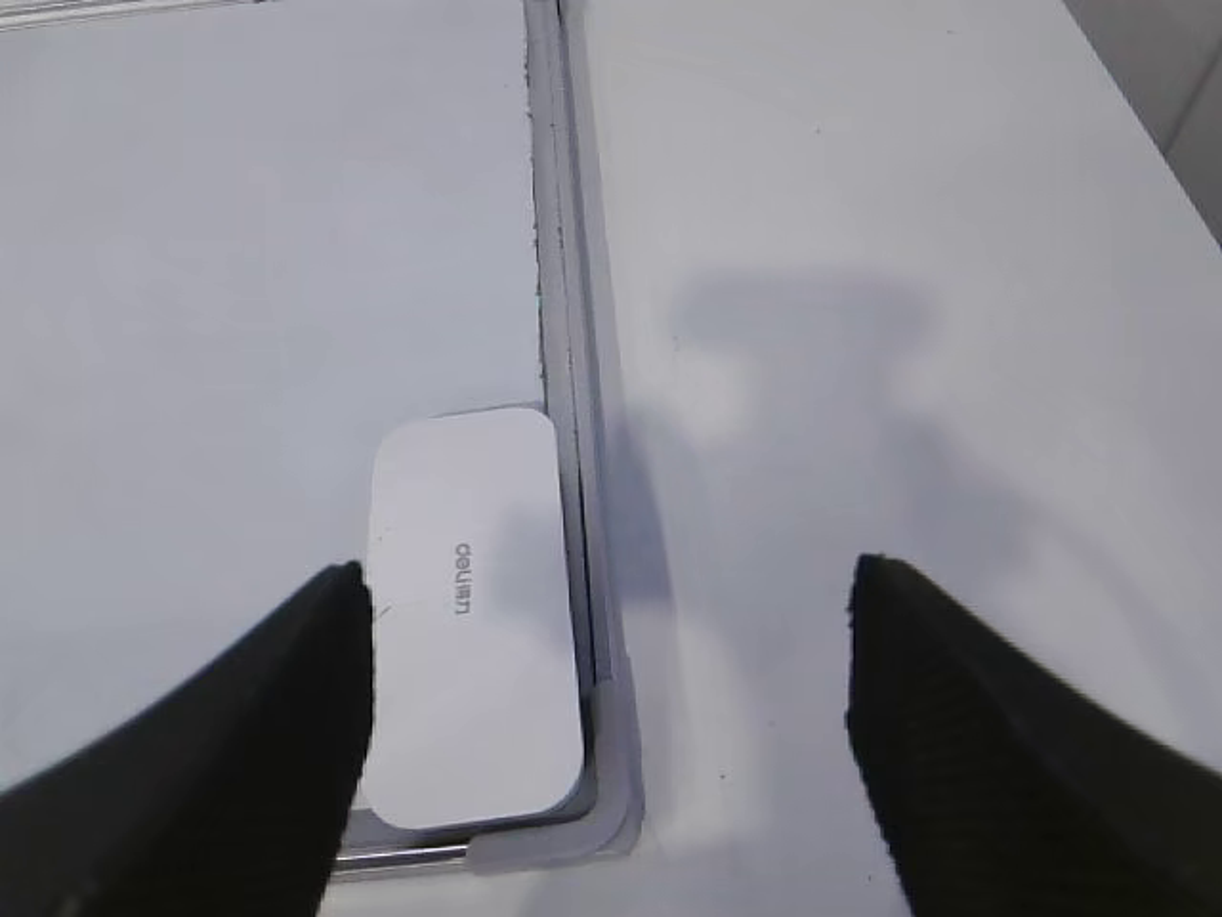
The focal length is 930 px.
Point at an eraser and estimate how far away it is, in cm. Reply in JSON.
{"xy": [470, 610], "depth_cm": 30.0}
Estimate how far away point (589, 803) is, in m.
0.26
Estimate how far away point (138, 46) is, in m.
0.47
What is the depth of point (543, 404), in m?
0.34
